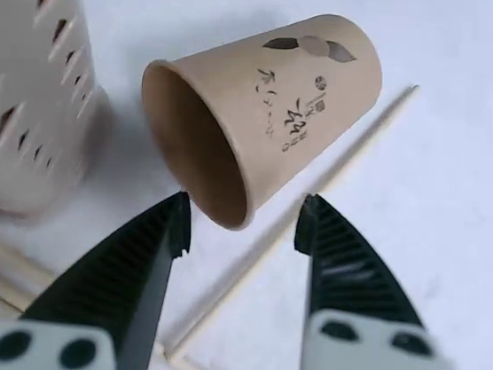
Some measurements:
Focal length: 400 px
Across the image, toward the beige perforated basket located at [12, 95], which way does the paper cup need to go? Left or right?
Answer: left
Would the paper cup be narrow enough to fit between fingers spread 90 millimetres apart? Return a boolean.
Answer: True
